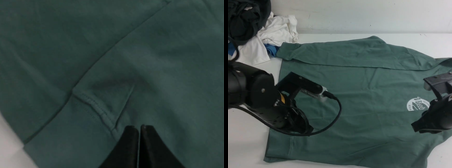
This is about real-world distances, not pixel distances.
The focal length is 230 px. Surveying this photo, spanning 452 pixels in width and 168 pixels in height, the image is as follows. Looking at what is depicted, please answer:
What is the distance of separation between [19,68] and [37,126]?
49 millimetres

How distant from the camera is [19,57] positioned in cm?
19.5

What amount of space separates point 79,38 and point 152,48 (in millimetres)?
58

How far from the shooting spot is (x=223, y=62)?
178mm

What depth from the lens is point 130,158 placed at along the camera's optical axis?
0.083 m

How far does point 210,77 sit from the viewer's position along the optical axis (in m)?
0.178

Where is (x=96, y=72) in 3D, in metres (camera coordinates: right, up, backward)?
(-0.012, 0.009, -0.185)

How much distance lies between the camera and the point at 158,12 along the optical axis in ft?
0.600

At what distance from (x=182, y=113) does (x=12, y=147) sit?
136 mm

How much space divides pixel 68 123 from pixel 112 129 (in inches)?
1.34

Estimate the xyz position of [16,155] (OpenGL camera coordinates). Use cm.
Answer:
(-7.4, -5.6, -19.3)

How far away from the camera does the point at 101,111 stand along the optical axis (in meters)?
0.183

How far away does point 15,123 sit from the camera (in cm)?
19.3

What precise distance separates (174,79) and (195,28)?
4.4cm

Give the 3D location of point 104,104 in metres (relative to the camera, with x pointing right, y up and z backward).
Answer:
(-0.005, -0.016, -0.184)

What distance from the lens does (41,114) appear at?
0.191 metres

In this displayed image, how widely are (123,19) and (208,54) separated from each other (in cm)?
7.3

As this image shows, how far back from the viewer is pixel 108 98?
184 mm
